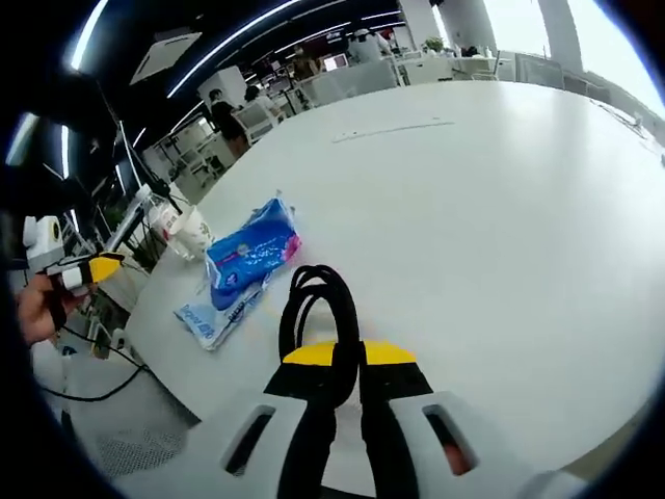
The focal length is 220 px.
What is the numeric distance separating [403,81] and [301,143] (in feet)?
9.39

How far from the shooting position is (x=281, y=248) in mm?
254

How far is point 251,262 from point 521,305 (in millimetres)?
287

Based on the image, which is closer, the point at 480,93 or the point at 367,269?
the point at 367,269

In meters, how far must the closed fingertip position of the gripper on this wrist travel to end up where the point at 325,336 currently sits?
0.06

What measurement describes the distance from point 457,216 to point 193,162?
16.744 ft

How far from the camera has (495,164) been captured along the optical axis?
25.1 centimetres

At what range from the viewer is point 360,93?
37.29 inches

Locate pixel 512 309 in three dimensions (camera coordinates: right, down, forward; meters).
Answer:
(0.139, 0.053, 0.133)

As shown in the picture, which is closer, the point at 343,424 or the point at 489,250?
the point at 343,424

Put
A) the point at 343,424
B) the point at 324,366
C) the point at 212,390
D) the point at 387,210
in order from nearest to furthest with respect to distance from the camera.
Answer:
the point at 324,366
the point at 343,424
the point at 212,390
the point at 387,210

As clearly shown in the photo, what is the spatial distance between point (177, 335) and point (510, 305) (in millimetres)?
409

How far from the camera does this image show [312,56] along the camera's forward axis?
243.5 centimetres

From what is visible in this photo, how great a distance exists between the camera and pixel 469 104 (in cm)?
44.4

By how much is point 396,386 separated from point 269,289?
0.20m

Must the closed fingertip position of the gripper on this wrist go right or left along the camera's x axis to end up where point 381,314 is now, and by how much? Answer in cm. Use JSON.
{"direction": "right", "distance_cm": 2.3}

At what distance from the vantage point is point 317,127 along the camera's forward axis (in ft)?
2.14

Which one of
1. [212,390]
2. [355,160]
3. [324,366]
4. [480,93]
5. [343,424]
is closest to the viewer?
[324,366]

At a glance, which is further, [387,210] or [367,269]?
[387,210]

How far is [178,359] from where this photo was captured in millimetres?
208

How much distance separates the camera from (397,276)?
0.20 m

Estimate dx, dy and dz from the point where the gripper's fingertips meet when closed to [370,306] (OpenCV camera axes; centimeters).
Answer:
(1.4, 0.0, 5.9)

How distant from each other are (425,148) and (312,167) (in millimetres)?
225

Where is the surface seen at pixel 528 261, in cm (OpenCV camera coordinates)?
(17.5, 1.7, 15.1)

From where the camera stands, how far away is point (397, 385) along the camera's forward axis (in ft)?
0.21

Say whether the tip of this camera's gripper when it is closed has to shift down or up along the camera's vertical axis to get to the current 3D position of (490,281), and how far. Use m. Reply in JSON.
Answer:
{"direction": "up", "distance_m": 0.023}

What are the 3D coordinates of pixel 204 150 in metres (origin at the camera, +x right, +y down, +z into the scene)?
(-2.822, -1.918, 3.564)
